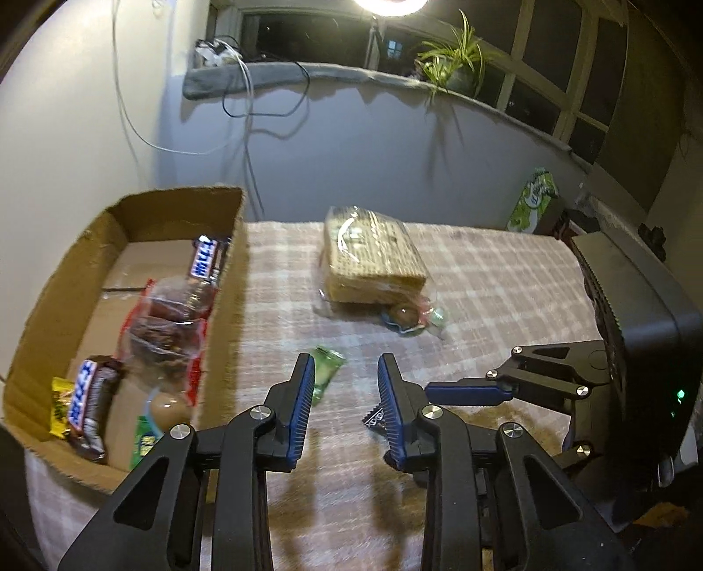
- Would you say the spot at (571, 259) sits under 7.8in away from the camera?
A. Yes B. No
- B
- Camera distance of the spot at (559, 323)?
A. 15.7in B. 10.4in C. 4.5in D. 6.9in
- B
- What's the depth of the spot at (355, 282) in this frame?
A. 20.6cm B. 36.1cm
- A
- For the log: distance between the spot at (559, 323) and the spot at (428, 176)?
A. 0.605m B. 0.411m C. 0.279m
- A
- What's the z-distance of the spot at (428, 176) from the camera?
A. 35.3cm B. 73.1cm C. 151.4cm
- B
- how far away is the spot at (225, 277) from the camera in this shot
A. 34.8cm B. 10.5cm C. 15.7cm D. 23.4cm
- C
